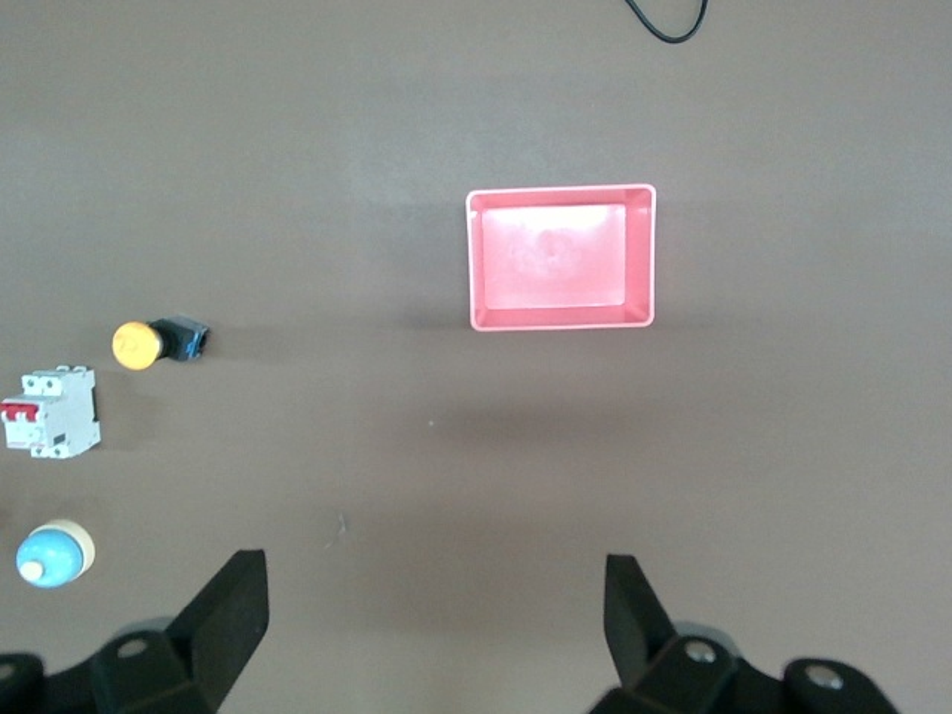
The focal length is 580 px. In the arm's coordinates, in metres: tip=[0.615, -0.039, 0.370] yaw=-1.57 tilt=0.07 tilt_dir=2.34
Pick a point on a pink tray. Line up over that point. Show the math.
Pink tray: pixel (560, 256)
Going straight down, the gripper lands at: (485, 357)
Offset right in the image ≈ 0.067 m
Offset up in the image ≈ 0.091 m
Image right, in the arm's axes = (cos(yaw), sin(yaw)) = (cos(-1.57), sin(-1.57)) = (0.001, -1.000)
Image up, in the arm's axes = (-sin(yaw), cos(yaw)) = (1.000, 0.001)
Move = offset right × image right + offset up × image up = 0.067 × (0.001, -1.000) + 0.091 × (1.000, 0.001) = (0.091, -0.067) m
Goal = tip + move = (0.615, -0.039) + (0.091, -0.067) = (0.706, -0.106) m
Length of the move = √(0.091² + (-0.067)²) = 0.113 m
Lined up to begin with (within 0.02 m)? 0.113 ≥ 0.02, so no
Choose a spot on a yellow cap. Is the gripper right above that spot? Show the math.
Yellow cap: pixel (137, 342)
Going straight down, the gripper lands at: (485, 357)
Offset right in the image ≈ -0.278 m
Offset up in the image ≈ 0.026 m
Image right, in the arm's axes = (cos(yaw), sin(yaw)) = (cos(-1.57), sin(-1.57)) = (0.001, -1.000)
Image up, in the arm's axes = (-sin(yaw), cos(yaw)) = (1.000, 0.001)
Move = offset right × image right + offset up × image up = -0.278 × (0.001, -1.000) + 0.026 × (1.000, 0.001) = (0.026, 0.278) m
Goal = tip + move = (0.615, -0.039) + (0.026, 0.278) = (0.641, 0.239) m
Length of the move = √(0.026² + 0.278²) = 0.279 m
Lined up (within 0.02 m)? 0.279 ≥ 0.02, so no
